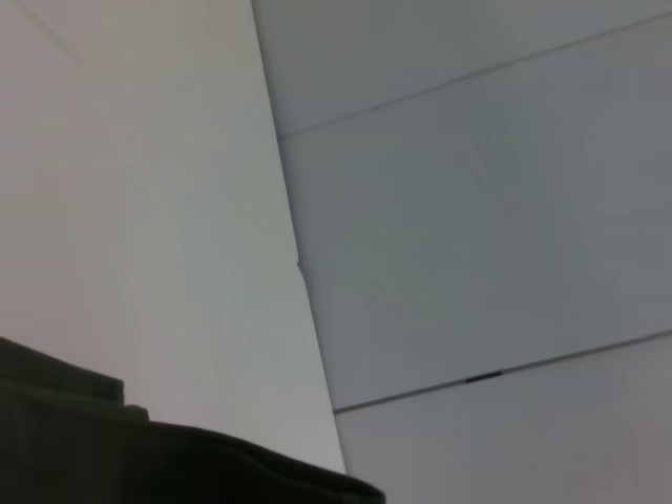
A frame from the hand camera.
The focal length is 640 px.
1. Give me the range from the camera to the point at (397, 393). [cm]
Somewhere near 70.9 cm.
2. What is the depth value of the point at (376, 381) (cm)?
The point at (376, 381) sits about 71.8 cm away.
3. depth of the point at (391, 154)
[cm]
Maybe 78.8 cm.
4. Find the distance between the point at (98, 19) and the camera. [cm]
It's 42.0 cm away.
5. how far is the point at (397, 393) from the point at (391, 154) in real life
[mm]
It's about 288 mm.
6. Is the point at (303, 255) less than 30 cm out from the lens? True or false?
false
